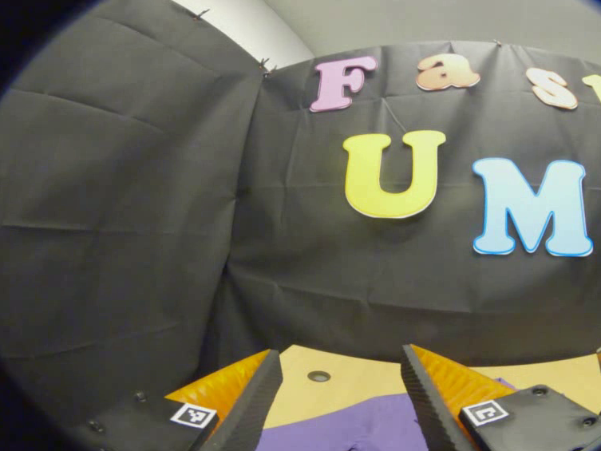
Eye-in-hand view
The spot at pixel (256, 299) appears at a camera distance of 963 mm.
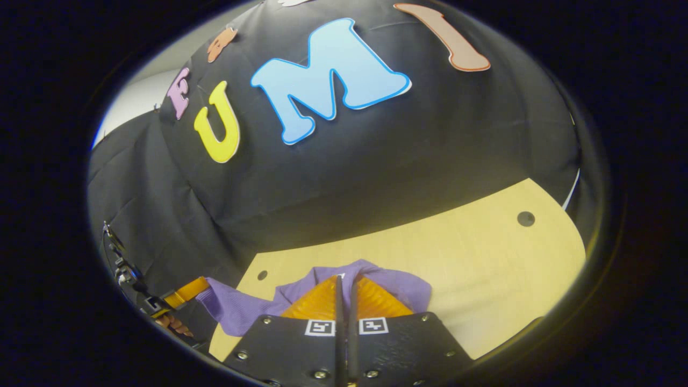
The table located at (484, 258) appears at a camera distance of 247 mm.
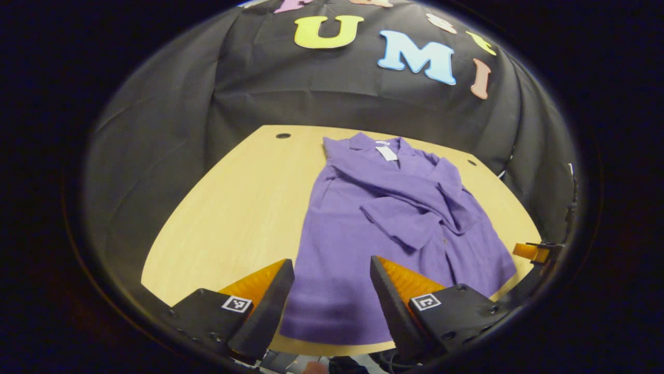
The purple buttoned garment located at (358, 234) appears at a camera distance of 260 mm.
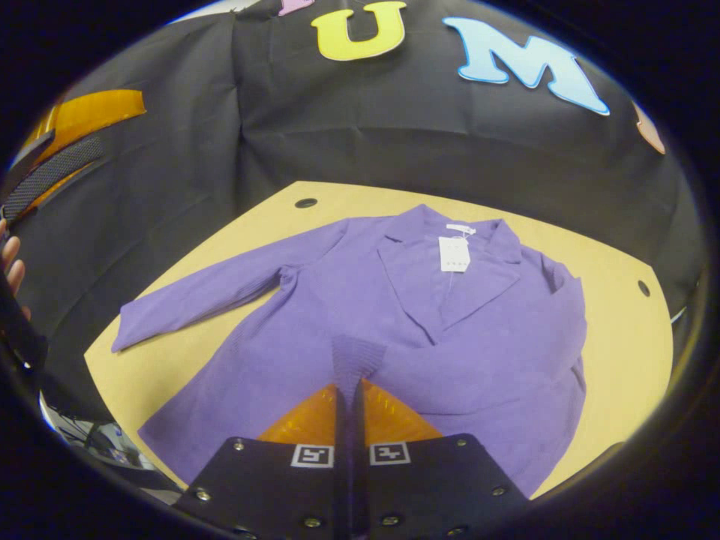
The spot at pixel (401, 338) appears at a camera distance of 235 mm.
